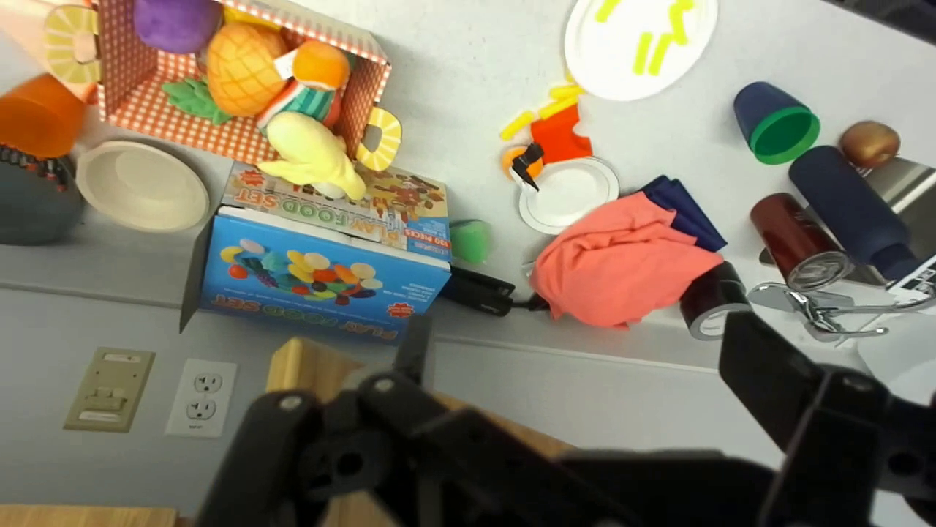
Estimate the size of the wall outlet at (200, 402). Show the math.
Physical size ≈ 10.5 cm
Opposite edges: (192, 436), (211, 362)
Size in the image = √((211 − 192)² + (436 − 362)²) = 76 px
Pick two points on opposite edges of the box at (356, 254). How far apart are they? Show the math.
Physical size ≈ 29.0 cm
Opposite edges: (195, 243), (449, 261)
Size in the image = √((449 − 195)² + (261 − 243)²) = 255 px
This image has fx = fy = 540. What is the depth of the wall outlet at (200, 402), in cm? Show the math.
Distance = focal length × physical size / size in the image = 540 × 10.5 / 76 = 74.6 cm
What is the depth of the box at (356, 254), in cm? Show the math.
Distance = focal length × physical size / size in the image = 540 × 29.0 / 255 = 61.4 cm
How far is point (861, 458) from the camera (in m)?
0.09
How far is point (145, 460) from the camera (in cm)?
66.0
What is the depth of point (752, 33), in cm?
65.3
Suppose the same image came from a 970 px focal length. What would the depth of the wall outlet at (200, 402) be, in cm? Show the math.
Distance = focal length × physical size / size in the image = 970 × 10.5 / 76 = 134.0 cm
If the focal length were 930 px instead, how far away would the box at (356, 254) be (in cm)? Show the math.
Distance = focal length × physical size / size in the image = 930 × 29.0 / 255 = 105.8 cm
